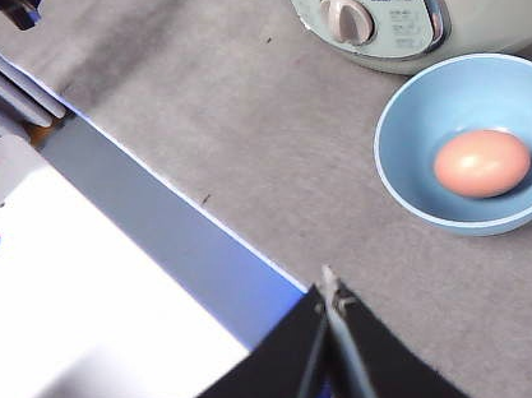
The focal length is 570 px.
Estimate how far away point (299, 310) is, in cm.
11.2
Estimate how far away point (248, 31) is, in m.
0.519
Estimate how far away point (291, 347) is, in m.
0.097
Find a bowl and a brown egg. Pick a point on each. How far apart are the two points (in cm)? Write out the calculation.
Bowl: pixel (410, 156), depth ≈ 38.5 cm
Brown egg: pixel (482, 163), depth ≈ 35.5 cm
Difference in the image plane ≈ 4.1 cm
Depth difference = 38.5 − 35.5 = 3.0 cm
Distance = √(difference in the image plane² + depth difference²) = √(4.1² + 3.0²) = 5.1 cm
